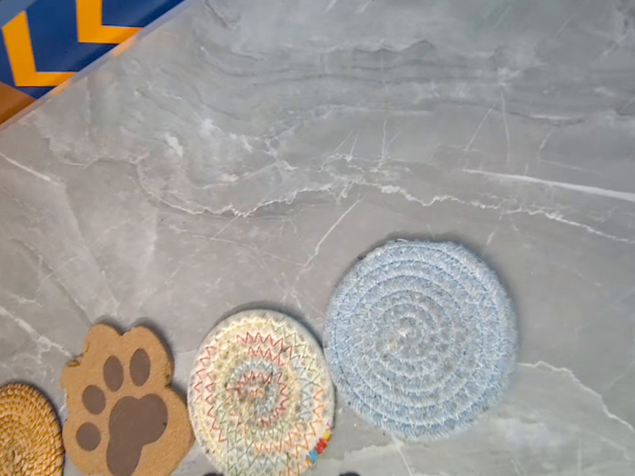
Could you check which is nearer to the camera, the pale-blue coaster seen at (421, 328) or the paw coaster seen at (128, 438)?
The pale-blue coaster.
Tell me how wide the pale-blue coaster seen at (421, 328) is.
10 centimeters.
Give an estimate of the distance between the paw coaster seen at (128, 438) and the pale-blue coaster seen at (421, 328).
22 centimeters.
